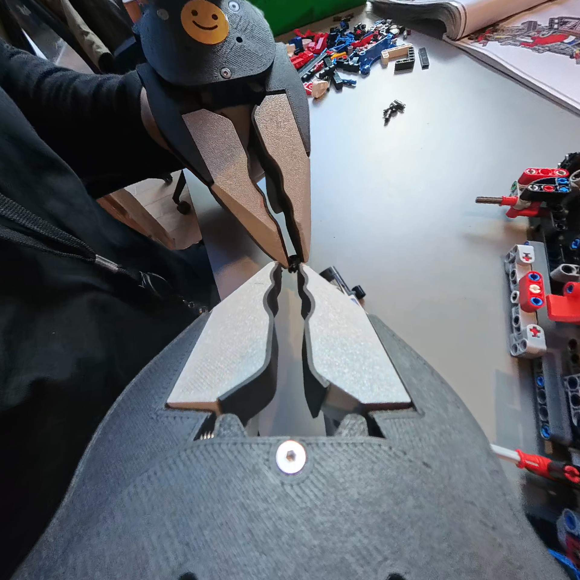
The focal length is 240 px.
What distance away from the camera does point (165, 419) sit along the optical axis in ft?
0.20

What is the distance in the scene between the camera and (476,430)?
0.192 ft

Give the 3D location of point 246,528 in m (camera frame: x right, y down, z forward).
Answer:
(-0.007, 0.040, 0.041)

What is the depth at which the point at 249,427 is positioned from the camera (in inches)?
5.98

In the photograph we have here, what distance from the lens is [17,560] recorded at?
119 millimetres

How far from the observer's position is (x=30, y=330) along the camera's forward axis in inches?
5.36

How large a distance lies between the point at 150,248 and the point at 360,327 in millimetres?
237

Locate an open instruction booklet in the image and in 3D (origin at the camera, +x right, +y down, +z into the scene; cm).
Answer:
(517, 40), at (26.3, -28.7, 28.1)

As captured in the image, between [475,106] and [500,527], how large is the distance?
1.142 ft

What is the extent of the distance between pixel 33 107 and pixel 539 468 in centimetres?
44.1

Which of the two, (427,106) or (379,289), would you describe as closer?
(379,289)

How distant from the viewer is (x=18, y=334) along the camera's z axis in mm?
131

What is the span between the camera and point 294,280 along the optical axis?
198 mm

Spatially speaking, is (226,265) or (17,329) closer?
(17,329)

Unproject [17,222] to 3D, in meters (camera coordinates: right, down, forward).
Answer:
(-0.162, -0.040, 0.144)

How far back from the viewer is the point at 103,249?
192 millimetres

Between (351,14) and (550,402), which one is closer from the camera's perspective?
(550,402)

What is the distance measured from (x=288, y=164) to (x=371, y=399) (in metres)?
0.13
